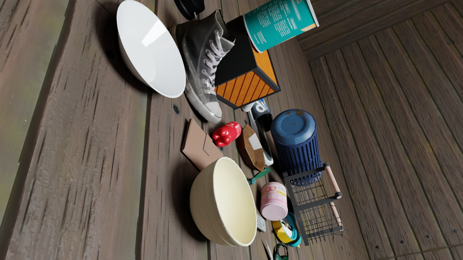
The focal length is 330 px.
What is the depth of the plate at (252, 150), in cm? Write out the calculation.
Edges: (243, 128), (262, 170)
Real size ≈ 12.5 cm
Size in pixels = √((262 - 243)² + (170 - 128)²) = 46 px
Depth = focal length × real size / size in pixels = 330 × 12.5 / 46 = 89.7 cm
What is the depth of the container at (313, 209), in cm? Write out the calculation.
Edges: (285, 172), (307, 245)
Real size ≈ 22.6 cm
Size in pixels = √((307 - 285)² + (245 - 172)²) = 76 px
Depth = focal length × real size / size in pixels = 330 × 22.6 / 76 = 98.1 cm
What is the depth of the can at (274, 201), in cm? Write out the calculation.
Edges: (274, 181), (274, 221)
Real size ≈ 10.0 cm
Size in pixels = 221 - 181 = 40 px
Depth = focal length × real size / size in pixels = 330 × 10.0 / 40 = 82.5 cm
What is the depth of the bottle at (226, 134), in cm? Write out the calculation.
Edges: (213, 141), (241, 126)
Real size ≈ 7.3 cm
Size in pixels = √((241 - 213)² + (141 - 126)²) = 32 px
Depth = focal length × real size / size in pixels = 330 × 7.3 / 32 = 75.3 cm
